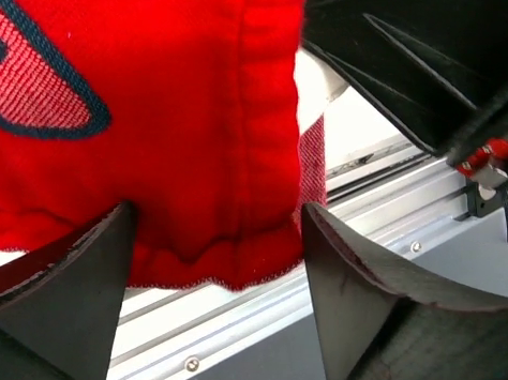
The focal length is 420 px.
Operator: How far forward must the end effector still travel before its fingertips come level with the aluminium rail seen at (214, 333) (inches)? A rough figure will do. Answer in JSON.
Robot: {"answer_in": 1}
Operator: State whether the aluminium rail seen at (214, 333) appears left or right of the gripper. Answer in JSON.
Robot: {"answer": "left"}
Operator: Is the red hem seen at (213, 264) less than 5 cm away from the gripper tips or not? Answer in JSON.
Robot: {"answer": true}
